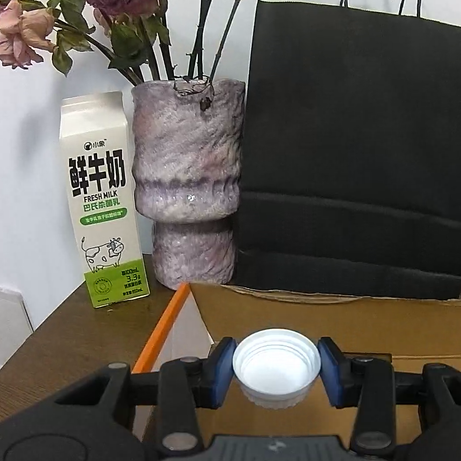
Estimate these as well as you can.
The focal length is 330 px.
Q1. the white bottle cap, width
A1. 35 mm

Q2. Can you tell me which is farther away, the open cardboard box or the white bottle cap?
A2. The open cardboard box

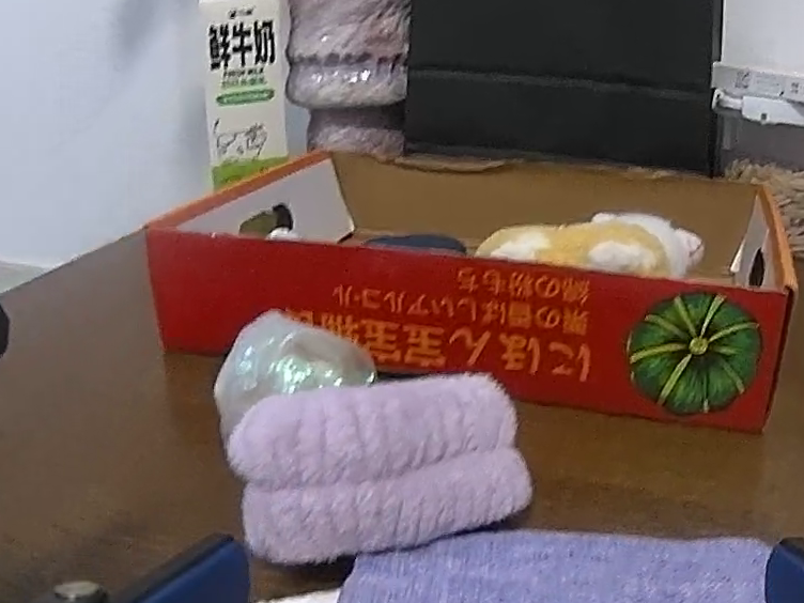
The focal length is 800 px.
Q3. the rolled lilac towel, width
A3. 56 mm

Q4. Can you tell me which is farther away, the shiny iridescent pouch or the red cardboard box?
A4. The red cardboard box

